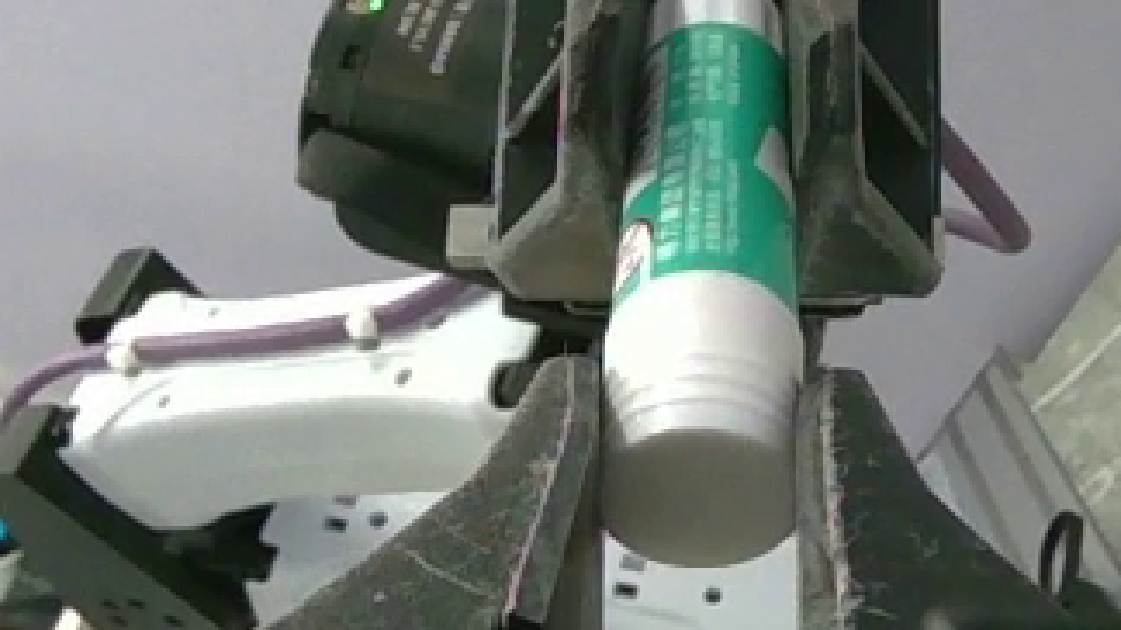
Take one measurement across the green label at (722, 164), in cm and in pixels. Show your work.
Actual size: about 1.7 cm
Edge pixels: (634, 164), (787, 164)
Apparent size = 787 - 634 = 153 px
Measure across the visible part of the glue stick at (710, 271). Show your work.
Actual size: about 1.7 cm
Edge pixels: (616, 269), (792, 273)
Apparent size = sqrt((792 - 616)^2 + (273 - 269)^2) = 176 px
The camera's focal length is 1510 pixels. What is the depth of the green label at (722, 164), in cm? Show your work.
Distance from the camera = focal length * actual size / apparent size = 1510 * 1.7 / 153 = 16.8 cm
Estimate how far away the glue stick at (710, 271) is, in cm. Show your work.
Distance from the camera = focal length * actual size / apparent size = 1510 * 1.7 / 176 = 14.6 cm
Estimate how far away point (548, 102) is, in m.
0.230
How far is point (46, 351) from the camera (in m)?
0.809
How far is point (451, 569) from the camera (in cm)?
9.4
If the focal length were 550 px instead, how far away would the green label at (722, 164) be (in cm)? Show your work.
Distance from the camera = focal length * actual size / apparent size = 550 * 1.7 / 153 = 6.1 cm
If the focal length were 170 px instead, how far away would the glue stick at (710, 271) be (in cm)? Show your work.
Distance from the camera = focal length * actual size / apparent size = 170 * 1.7 / 176 = 1.6 cm
